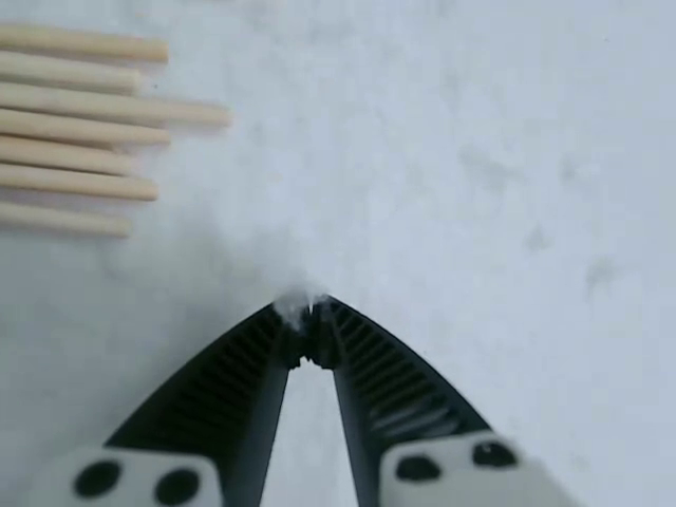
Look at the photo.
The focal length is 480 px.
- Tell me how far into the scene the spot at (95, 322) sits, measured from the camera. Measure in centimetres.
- approx. 12.4cm
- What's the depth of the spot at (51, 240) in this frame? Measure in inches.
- approx. 4.8in
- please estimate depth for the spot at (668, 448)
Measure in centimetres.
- approx. 17.6cm
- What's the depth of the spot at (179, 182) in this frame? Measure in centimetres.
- approx. 12.9cm
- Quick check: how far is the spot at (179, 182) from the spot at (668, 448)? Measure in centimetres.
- approx. 19.4cm
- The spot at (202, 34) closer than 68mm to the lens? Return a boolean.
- false
